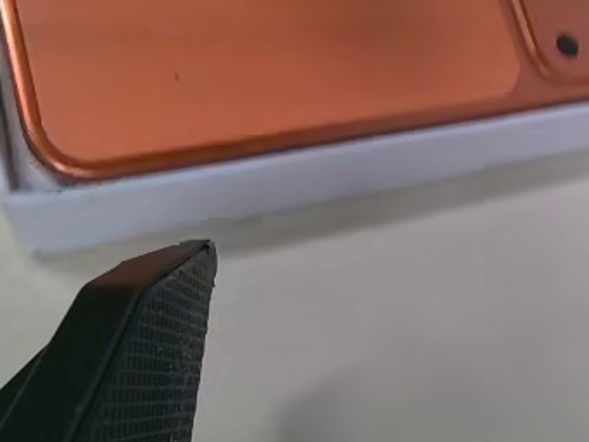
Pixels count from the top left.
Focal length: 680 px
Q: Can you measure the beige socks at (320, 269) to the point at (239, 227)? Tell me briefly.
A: I'd need a view that shows the beige socks, and this one doesn't.
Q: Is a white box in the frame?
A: Yes
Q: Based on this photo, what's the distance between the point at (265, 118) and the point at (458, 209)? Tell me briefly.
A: Around 57mm, point to point.
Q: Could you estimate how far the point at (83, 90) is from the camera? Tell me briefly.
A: I'd estimate 143mm.
